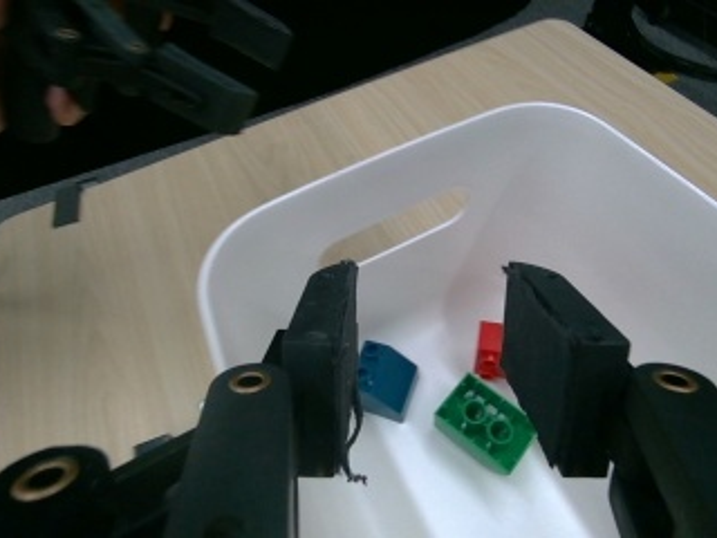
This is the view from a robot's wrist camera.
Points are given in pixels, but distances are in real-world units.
Q: distance between the point at column 95, row 66 and the point at column 384, row 489?
=> The point at column 95, row 66 and the point at column 384, row 489 are 0.238 m apart.
Q: distance between the point at column 617, row 79 and the point at column 30, row 247?
=> The point at column 617, row 79 and the point at column 30, row 247 are 0.537 m apart.
Q: distance between the point at column 173, row 391 and the point at column 19, row 422?
=> The point at column 173, row 391 and the point at column 19, row 422 are 0.097 m apart.
Seen from the camera, which is farther off, the point at column 30, row 247 or the point at column 205, row 108?
=> Between the point at column 30, row 247 and the point at column 205, row 108, the greater distance from the camera belongs to the point at column 30, row 247.
